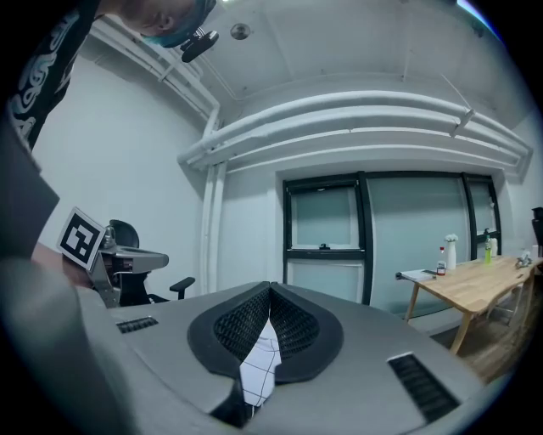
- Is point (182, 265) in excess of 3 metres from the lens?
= No.
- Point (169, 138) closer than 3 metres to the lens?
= Yes.
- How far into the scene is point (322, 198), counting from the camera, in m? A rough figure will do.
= 1.4
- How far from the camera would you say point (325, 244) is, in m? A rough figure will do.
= 1.3
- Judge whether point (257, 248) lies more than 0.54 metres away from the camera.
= Yes.
